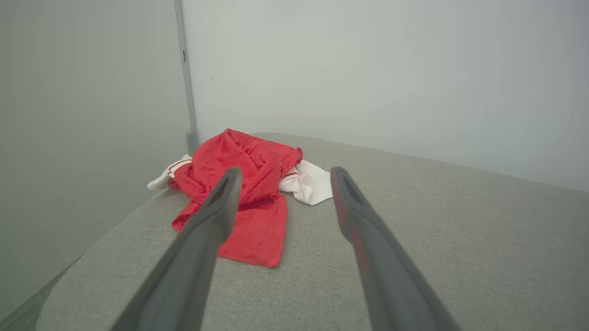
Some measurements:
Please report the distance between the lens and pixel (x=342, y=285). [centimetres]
22.1 centimetres.
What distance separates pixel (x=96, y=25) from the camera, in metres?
0.484 metres.
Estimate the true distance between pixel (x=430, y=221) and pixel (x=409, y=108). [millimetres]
413 millimetres.
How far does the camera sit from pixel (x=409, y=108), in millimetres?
616 millimetres.
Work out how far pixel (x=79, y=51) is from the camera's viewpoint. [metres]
0.463 metres.
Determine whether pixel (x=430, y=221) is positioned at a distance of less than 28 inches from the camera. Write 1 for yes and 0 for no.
1
